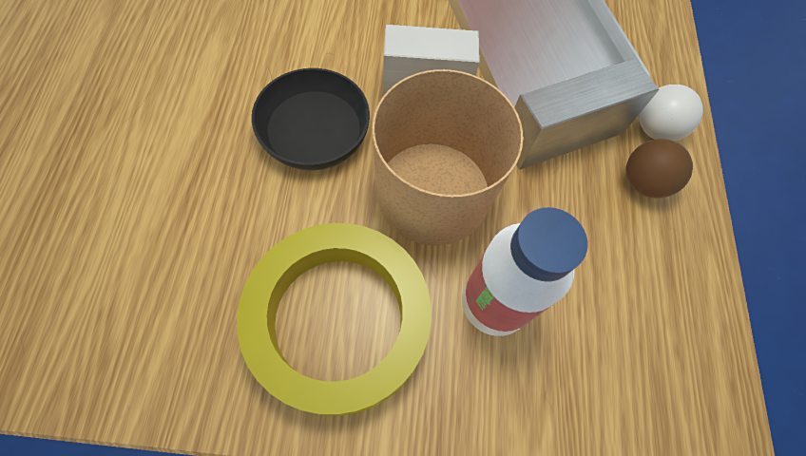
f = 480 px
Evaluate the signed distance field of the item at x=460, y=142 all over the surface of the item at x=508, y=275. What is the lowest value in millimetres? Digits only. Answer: 22
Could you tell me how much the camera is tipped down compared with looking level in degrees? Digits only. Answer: 67
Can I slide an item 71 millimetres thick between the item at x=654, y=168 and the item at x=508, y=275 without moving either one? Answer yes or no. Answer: Yes
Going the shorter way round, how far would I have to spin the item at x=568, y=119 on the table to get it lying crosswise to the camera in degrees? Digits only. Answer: 22
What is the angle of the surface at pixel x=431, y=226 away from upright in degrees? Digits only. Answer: 2
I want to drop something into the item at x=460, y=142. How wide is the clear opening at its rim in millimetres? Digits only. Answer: 80
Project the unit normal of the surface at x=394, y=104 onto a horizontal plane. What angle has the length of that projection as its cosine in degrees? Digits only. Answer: 2
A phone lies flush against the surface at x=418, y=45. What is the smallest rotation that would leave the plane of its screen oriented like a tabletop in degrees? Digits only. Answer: 0
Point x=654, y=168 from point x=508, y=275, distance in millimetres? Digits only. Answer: 154
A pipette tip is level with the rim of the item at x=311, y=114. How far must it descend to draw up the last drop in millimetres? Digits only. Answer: 17
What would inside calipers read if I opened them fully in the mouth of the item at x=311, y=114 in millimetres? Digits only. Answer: 76
